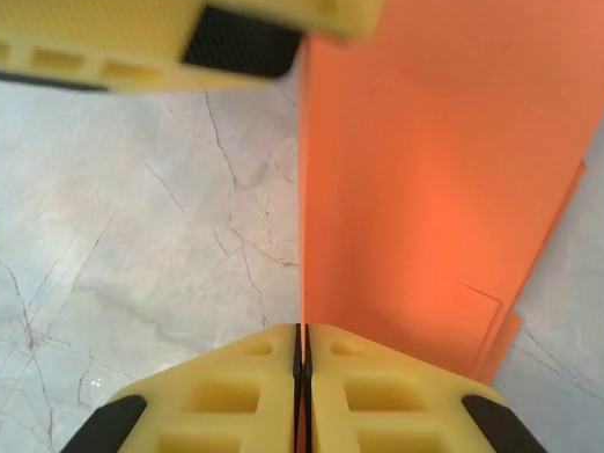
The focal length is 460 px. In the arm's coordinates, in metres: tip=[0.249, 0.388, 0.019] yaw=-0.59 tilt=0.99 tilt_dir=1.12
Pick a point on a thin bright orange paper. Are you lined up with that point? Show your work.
Thin bright orange paper: at (449, 128)
Spot straight below the gripper: (310, 353)
Offset right in the image ≈ 0.038 m
Offset up in the image ≈ 0.052 m
Image right, in the arm's axes = (cos(yaw), sin(yaw)) = (cos(-0.59), sin(-0.59)) = (0.831, -0.556)
Image up, in the arm's axes = (-sin(yaw), cos(yaw)) = (0.556, 0.831)
Move = offset right × image right + offset up × image up = 0.038 × (0.831, -0.556) + 0.052 × (0.556, 0.831) = (0.060, 0.022) m
Target = tip + move = (0.249, 0.388) + (0.060, 0.022) = (0.309, 0.410) m
Length of the move = √(0.060² + 0.022²) = 0.064 m
Lined up (within 0.02 m)? 0.064 ≥ 0.02, so no
